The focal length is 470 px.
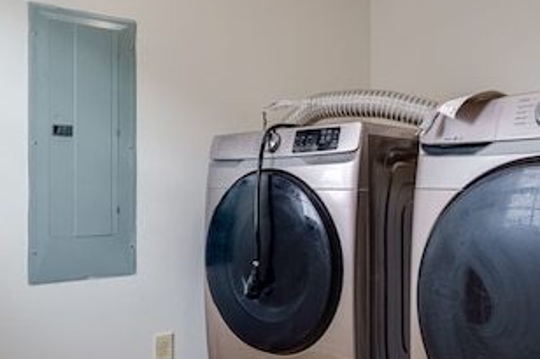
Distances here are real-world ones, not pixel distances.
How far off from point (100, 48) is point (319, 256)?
1.08 metres

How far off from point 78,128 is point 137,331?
77 cm

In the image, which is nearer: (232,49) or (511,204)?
(511,204)

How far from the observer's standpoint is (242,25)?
79.8 inches

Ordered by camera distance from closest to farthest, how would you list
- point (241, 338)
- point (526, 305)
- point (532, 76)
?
point (526, 305)
point (241, 338)
point (532, 76)

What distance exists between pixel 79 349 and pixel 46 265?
322mm

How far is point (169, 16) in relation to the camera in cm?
183

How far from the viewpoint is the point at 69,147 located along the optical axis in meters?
1.61

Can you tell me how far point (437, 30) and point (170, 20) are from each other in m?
1.18

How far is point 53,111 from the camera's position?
1586 millimetres

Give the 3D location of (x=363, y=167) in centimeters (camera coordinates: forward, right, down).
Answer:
(122, 25, -3)

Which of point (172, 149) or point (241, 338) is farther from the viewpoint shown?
point (172, 149)

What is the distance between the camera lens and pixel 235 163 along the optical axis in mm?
1558

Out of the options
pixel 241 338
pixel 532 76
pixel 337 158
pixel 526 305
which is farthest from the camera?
pixel 532 76

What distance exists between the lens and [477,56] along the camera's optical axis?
193 centimetres

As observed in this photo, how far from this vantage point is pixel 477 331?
0.90 metres

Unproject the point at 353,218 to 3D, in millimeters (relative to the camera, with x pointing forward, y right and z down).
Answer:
(1207, 216, 100)

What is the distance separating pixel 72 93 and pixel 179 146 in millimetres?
427

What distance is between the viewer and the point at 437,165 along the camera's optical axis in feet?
3.29

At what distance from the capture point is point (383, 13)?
7.84ft

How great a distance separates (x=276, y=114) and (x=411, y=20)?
2.70ft

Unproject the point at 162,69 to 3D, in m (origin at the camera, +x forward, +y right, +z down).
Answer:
(1.81, -0.42, -0.43)

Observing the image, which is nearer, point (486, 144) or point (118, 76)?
point (486, 144)
